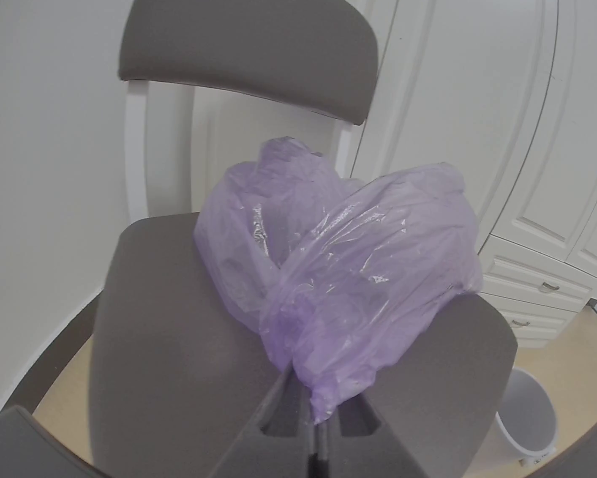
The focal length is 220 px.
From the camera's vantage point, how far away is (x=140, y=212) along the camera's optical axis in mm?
257

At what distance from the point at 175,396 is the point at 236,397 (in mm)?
35

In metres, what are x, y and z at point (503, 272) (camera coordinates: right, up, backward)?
(0.608, -0.102, -0.482)

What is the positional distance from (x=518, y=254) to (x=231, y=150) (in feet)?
2.71

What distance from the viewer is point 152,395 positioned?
95mm

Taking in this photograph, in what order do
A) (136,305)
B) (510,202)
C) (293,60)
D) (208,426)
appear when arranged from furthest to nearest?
(510,202)
(293,60)
(136,305)
(208,426)

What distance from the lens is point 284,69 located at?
249mm

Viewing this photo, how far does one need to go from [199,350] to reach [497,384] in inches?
9.19

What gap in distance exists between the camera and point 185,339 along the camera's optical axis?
0.13 meters

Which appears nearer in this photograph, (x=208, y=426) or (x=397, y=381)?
(x=208, y=426)

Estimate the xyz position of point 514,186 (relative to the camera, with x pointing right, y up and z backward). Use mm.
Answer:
(522, 130, -375)

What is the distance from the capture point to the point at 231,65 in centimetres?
21.6

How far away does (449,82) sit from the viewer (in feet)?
1.05

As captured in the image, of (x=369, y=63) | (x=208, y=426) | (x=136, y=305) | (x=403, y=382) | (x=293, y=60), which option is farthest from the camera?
(x=369, y=63)

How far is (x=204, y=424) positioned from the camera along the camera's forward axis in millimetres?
89

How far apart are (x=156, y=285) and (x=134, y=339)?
56mm

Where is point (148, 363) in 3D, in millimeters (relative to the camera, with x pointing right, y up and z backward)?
(-96, -77, -112)

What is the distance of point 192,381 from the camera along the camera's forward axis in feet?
0.36

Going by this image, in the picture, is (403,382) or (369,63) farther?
(369,63)

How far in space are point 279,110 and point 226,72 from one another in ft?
0.72

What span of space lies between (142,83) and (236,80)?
0.12m

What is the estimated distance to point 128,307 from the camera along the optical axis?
5.68 inches

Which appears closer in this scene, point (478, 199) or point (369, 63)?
point (369, 63)
